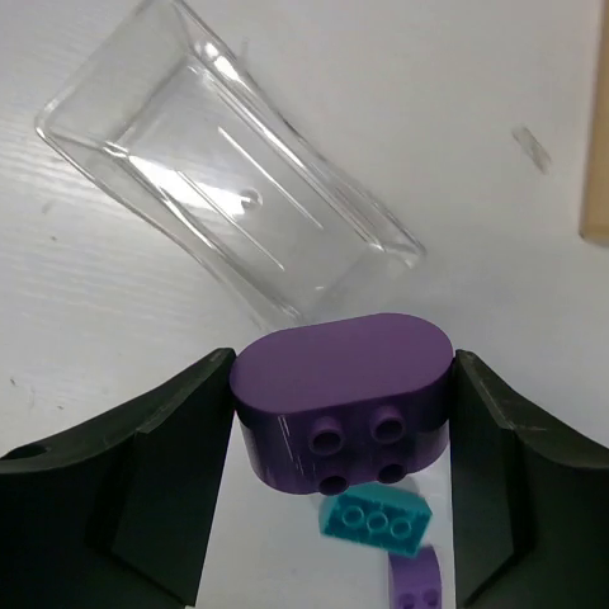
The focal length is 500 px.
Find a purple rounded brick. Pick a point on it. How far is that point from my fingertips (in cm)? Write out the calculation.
Where the fingertips would meet: at (328, 365), depth ~ 14.9 cm
Purple rounded brick: at (343, 397), depth ~ 12.4 cm
Forward = object depth - fingertip depth = 12.4 - 14.9 = -2.5 cm
Right of the fingertips ~ 0.5 cm
Down from the fingertips ~ 0.5 cm
Straight-line distance = sqrt(forward**2 + right**2 + down**2) = sqrt((-2.5)**2 + 0.5**2 + 0.5**2) = 2.6 cm
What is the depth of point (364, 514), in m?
0.301
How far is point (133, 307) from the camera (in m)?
0.280
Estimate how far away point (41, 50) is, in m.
0.250
